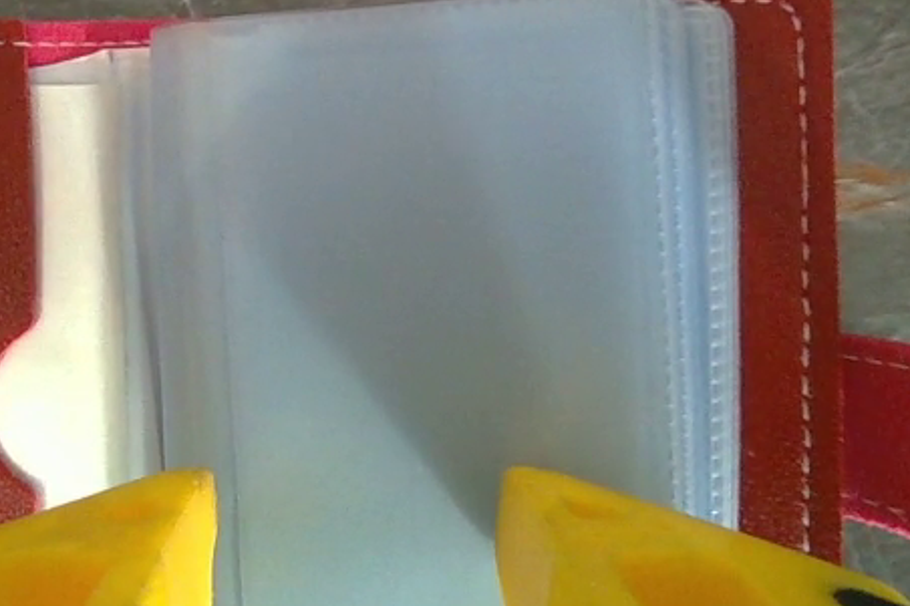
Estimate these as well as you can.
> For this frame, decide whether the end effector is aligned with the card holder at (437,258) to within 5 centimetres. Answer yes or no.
yes
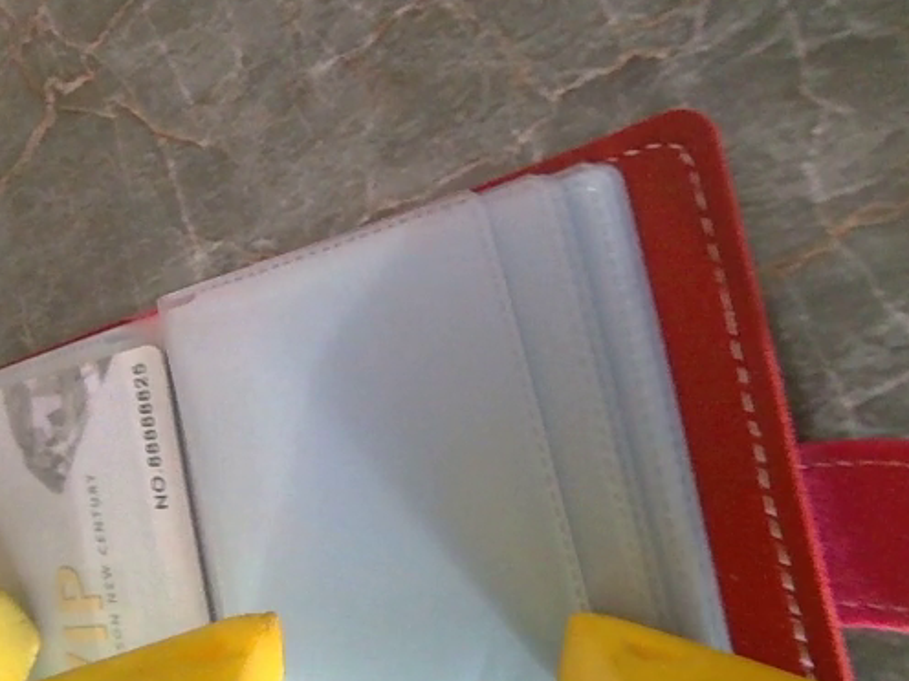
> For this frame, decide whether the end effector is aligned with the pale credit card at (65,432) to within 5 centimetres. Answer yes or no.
no
